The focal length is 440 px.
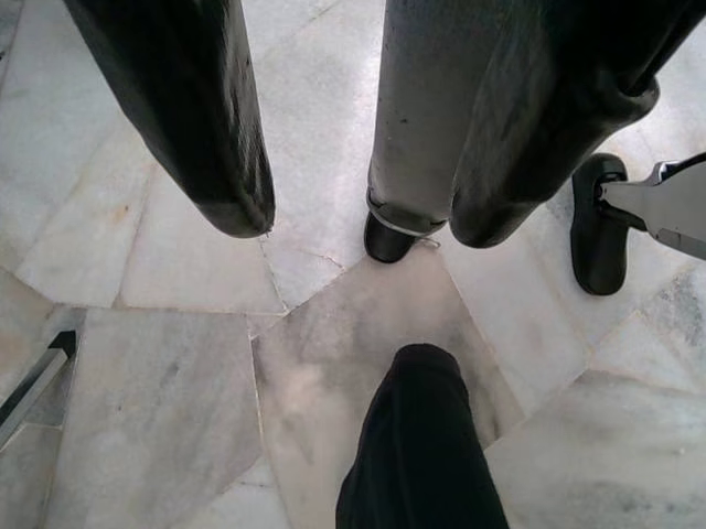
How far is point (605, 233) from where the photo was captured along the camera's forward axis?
57.2cm

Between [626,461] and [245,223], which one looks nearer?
[245,223]

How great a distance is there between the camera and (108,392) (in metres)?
0.59

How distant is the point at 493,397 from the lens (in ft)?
1.92

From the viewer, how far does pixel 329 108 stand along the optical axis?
1.997ft

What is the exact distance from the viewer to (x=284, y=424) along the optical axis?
0.59m

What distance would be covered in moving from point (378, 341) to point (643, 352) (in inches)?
14.13

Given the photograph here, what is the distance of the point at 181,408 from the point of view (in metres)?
0.59

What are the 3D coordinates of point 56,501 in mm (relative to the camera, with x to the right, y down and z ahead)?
(-403, 317, 584)

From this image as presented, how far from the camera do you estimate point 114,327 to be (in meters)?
0.60

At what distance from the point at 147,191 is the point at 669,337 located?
746 mm

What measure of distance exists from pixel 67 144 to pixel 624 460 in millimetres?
878

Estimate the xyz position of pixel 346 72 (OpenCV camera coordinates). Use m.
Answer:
(-0.012, -0.274, 0.612)

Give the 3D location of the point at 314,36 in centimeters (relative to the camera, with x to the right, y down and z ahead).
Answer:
(-5.7, -32.6, 61.6)

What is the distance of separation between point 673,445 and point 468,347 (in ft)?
0.98

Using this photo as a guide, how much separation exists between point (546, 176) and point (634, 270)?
24.85 inches

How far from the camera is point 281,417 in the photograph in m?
0.59

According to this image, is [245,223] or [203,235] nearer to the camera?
[245,223]

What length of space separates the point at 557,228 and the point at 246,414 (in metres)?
0.49

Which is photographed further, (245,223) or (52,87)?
(52,87)

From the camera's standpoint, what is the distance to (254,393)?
23.29 inches
